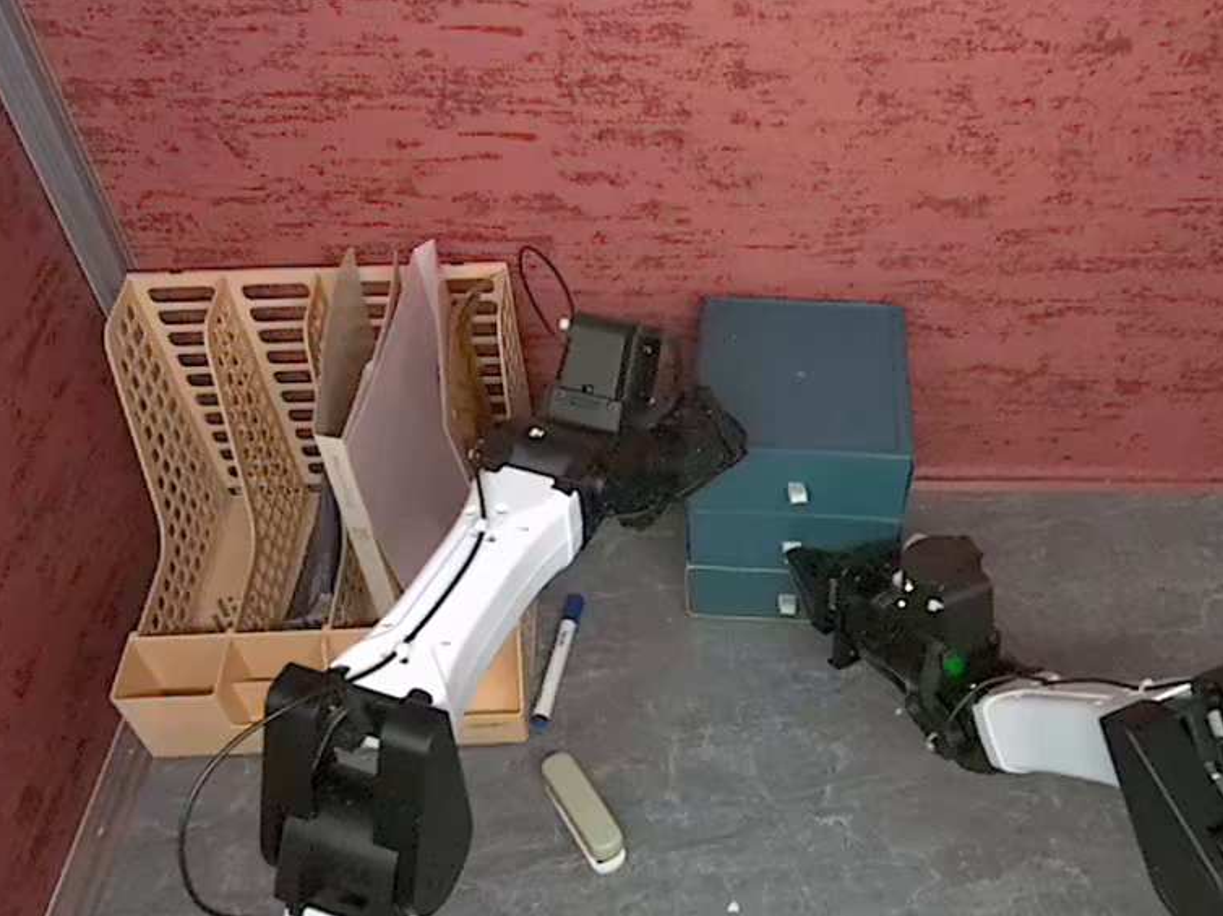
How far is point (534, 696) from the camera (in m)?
1.05
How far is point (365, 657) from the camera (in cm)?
59.7
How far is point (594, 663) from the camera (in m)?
1.09
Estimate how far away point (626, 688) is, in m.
1.07
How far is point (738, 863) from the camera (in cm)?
96.5
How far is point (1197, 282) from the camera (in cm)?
108.0
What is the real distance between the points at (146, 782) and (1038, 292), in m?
0.92
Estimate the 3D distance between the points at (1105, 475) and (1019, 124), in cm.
44.1
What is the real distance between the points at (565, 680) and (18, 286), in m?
0.55
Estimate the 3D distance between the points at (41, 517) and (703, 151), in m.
0.63
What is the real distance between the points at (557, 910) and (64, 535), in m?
0.53
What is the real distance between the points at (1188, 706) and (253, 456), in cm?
82.3
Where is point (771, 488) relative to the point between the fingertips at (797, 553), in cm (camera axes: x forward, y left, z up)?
-5.7, 2.5, 5.2
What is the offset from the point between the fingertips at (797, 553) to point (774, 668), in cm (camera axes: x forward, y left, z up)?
5.9, 1.7, -10.5
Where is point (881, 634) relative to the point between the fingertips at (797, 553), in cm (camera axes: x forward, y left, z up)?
-11.4, -5.9, -6.8
